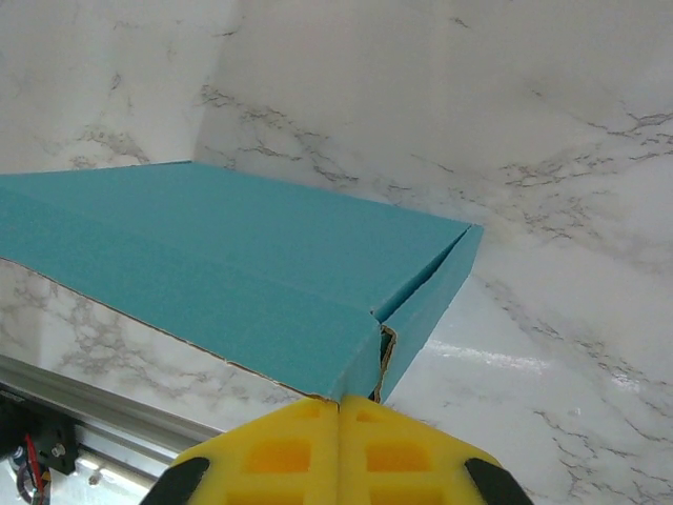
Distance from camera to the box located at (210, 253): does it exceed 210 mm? no
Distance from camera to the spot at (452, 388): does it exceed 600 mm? no
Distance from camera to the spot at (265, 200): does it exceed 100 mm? yes
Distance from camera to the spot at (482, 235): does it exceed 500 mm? no
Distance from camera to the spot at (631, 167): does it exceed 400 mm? no
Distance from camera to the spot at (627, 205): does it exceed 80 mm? yes
